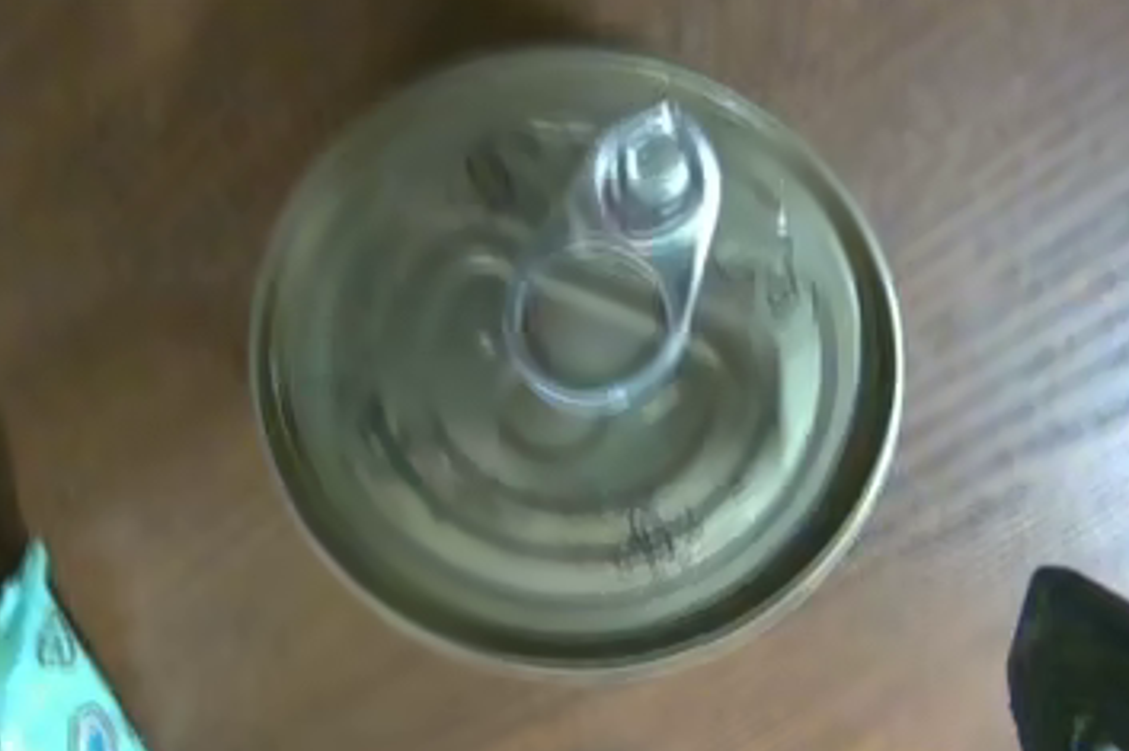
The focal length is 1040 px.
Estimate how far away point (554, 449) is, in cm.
12.6
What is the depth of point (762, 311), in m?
0.120
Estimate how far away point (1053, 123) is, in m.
0.143
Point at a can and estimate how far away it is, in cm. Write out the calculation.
Pixel: (580, 343)
Edge pixels: (251, 361), (900, 361)
Span in the image = 900 - 251 = 649 px
Physical span: about 7.6 cm
Distance from the camera = focal length * physical span / span in the image = 1040 * 7.6 / 649 = 12.2 cm
